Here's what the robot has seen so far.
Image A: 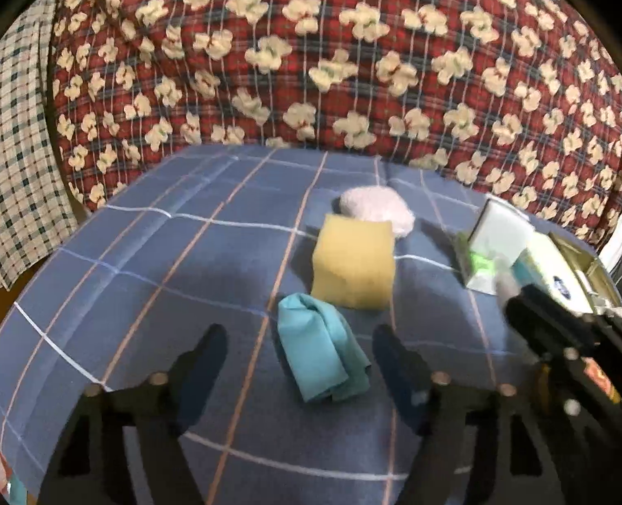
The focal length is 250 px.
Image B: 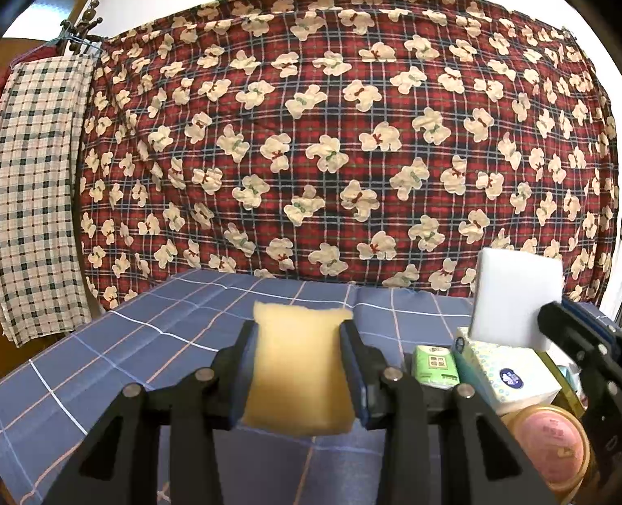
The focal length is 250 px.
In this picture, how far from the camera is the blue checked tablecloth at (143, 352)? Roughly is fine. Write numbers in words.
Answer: Twenty-four centimetres
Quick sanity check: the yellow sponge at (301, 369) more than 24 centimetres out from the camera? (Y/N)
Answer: N
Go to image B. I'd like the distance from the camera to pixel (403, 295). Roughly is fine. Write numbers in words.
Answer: Forty-six centimetres
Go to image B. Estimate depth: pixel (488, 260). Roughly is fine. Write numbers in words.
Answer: Eleven centimetres
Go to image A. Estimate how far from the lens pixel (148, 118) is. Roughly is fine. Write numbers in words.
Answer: Forty-two centimetres
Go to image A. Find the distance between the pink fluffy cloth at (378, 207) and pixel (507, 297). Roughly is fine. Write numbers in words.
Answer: Fifteen centimetres
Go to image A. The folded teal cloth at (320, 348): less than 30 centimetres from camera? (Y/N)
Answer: Y
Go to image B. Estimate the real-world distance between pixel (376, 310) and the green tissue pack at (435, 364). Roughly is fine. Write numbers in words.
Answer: Eighteen centimetres
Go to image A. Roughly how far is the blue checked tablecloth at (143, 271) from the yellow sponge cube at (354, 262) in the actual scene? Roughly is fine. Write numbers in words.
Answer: Seventeen centimetres
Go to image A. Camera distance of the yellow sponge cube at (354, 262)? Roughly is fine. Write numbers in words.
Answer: Sixteen centimetres
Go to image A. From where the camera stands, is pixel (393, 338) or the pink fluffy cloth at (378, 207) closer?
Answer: Pixel (393, 338)
